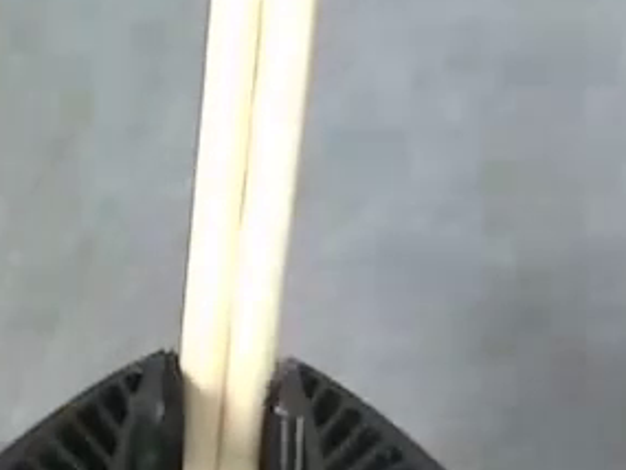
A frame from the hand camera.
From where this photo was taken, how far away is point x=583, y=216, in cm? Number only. 26.0
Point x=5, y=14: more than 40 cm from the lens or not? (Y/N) N.
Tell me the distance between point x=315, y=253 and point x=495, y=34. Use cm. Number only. 7.3
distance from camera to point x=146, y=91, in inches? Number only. 9.5
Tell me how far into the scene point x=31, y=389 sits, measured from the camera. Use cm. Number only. 23.9
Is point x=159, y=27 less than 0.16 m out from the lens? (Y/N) N.
